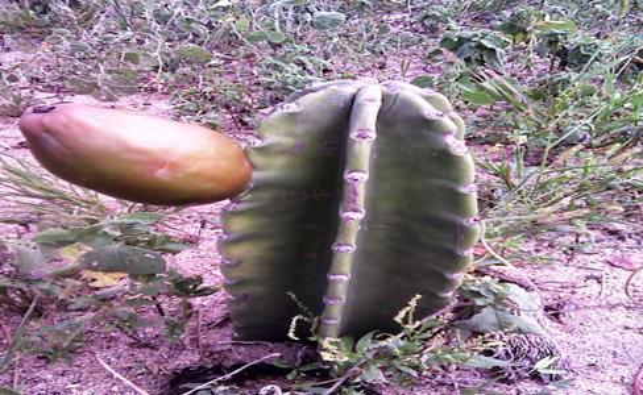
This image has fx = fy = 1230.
Prompt: How far back from the lens is the dry stick located at (510, 265) in inches?
Response: Approx. 23.2 in

Prompt: The green leafy plant located at (477, 48) — depth in inches?
Response: Approx. 37.5 in

Prompt: Is the elongated fruit less than 40 in from the camera? (yes/no)
Response: Yes

